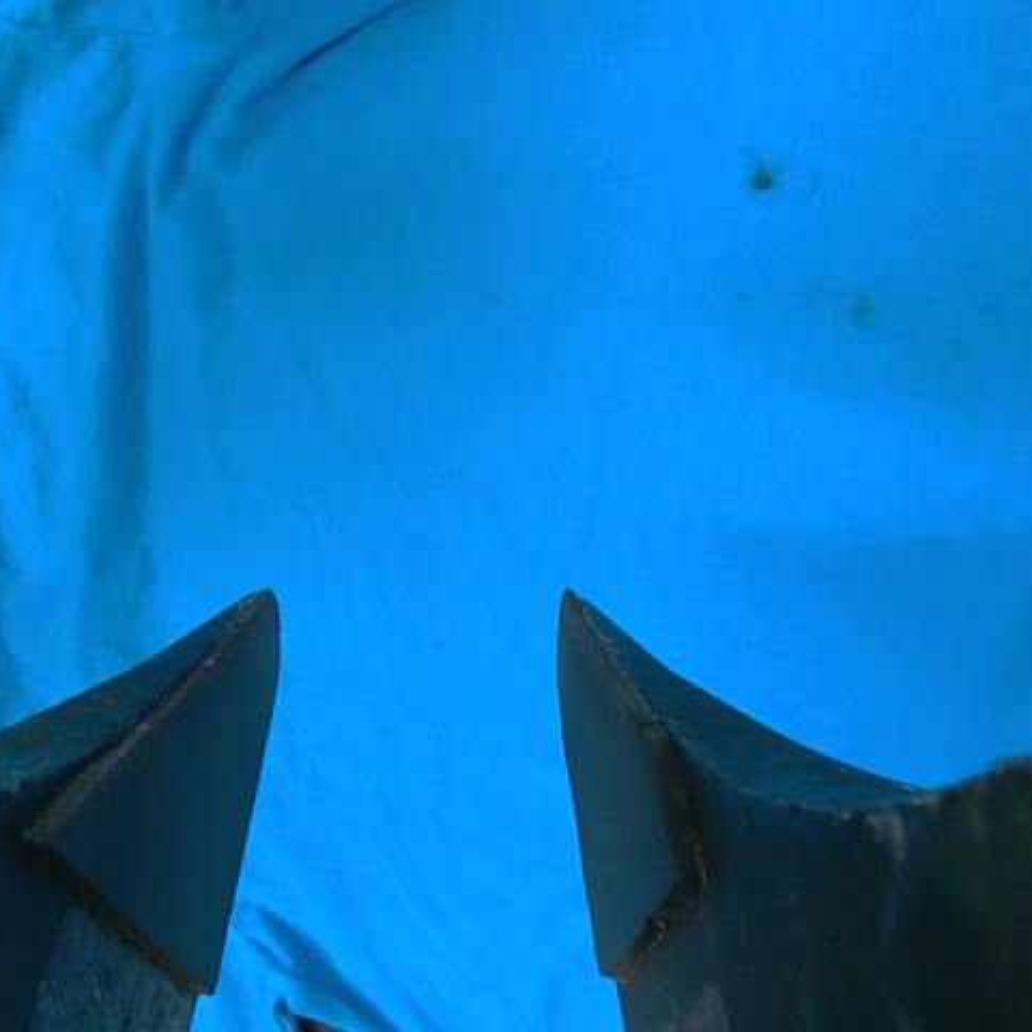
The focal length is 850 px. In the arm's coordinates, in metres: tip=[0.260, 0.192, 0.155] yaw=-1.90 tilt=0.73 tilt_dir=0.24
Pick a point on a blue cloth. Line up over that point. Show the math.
Blue cloth: at (420, 317)
Going straight down, the gripper lands at: (626, 457)
Offset right in the image: about -0.073 m
Offset up in the image: about 0.043 m
Image right, in the arm's axes = (cos(yaw), sin(yaw)) = (cos(-1.90), sin(-1.90)) = (-0.323, -0.946)
Image up, in the arm's axes = (-sin(yaw), cos(yaw)) = (0.946, -0.323)
Move = offset right * image right + offset up * image up = -0.073 * (-0.323, -0.946) + 0.043 * (0.946, -0.323) = (0.064, 0.055) m
Goal = tip + move = (0.260, 0.192) + (0.064, 0.055) = (0.324, 0.247) m
Distance to move = sqrt(0.064^2 + 0.055^2) = 0.084 m
Already lined up (within 0.02 m)? 0.084 >= 0.02, so no
